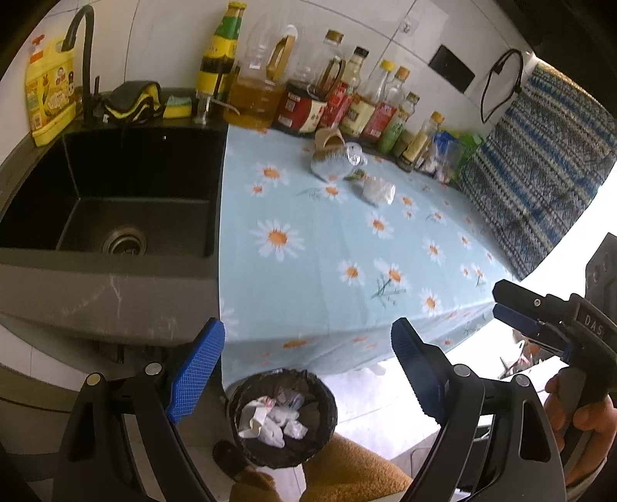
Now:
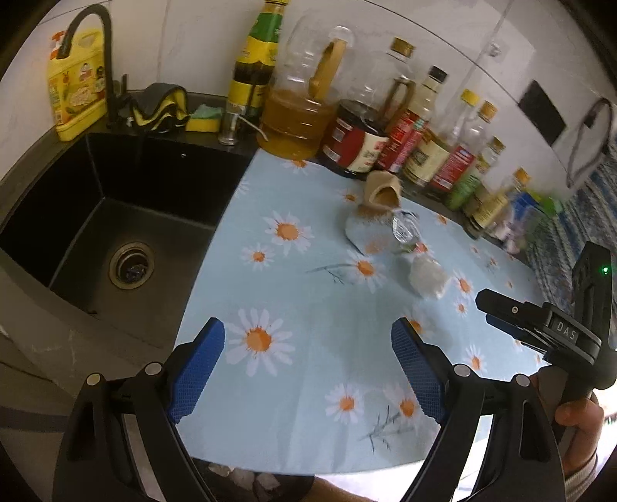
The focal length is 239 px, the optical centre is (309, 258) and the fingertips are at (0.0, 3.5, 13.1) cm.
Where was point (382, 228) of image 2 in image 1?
[338, 160]
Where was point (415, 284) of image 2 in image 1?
[369, 197]
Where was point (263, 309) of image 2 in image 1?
[274, 219]
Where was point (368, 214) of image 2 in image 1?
[325, 153]
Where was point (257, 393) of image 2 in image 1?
[289, 272]
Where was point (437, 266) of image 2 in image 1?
[383, 181]
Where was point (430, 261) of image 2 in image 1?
[376, 179]
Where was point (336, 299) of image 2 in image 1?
[319, 209]
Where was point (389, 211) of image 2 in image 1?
[342, 146]
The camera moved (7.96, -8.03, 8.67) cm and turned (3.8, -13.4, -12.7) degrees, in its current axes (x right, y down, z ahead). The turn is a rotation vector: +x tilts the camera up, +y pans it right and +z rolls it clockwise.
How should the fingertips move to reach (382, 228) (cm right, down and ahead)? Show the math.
Match in image 1: (338, 160)
Lens distortion: too large to triangulate
Depth by eye ~ 24.9 cm
Right of the camera ~ 7.9 cm
Down from the camera ~ -3.2 cm
Offset = (right, down, depth) - fingertips = (7.9, -3.2, 24.9) - (0.0, 3.5, 13.1) = (7.9, -6.7, 11.8) cm
Would the fingertips close on that exact spot? no
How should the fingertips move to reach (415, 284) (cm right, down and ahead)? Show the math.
Match in image 1: (369, 197)
Lens distortion: too large to triangulate
Depth by eye ~ 28.4 cm
Right of the camera ~ 13.5 cm
Down from the camera ~ 3.4 cm
Offset = (right, down, depth) - fingertips = (13.5, 3.4, 28.4) - (0.0, 3.5, 13.1) = (13.5, -0.1, 15.3) cm
Would the fingertips close on that exact spot? no
